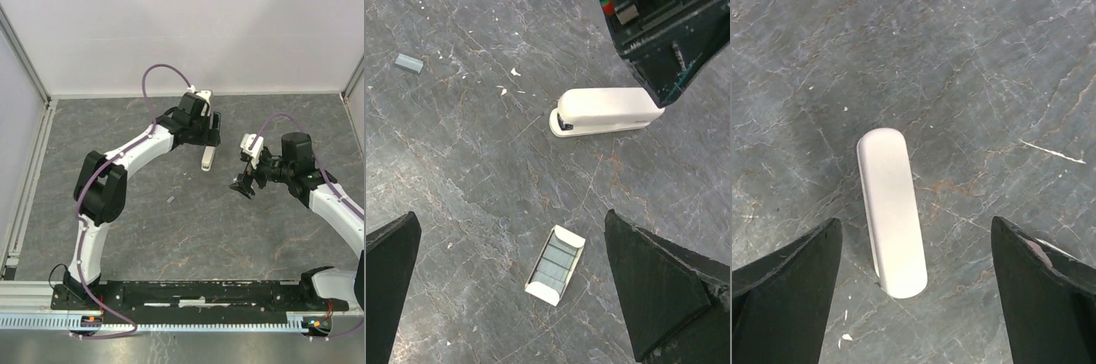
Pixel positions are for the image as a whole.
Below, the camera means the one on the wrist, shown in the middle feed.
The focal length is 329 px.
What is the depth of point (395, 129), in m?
0.305
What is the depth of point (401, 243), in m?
0.125
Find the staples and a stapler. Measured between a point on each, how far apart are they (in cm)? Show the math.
Staples: pixel (409, 63), depth ≈ 31.9 cm
Stapler: pixel (608, 110), depth ≈ 28.7 cm
Offset in the image plane ≈ 19.2 cm
Depth offset = 31.9 − 28.7 = 3.2 cm
Straight-line distance = √(offset in the image plane² + depth offset²) = √(19.2² + 3.2²) = 19.5 cm
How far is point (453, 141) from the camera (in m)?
0.309
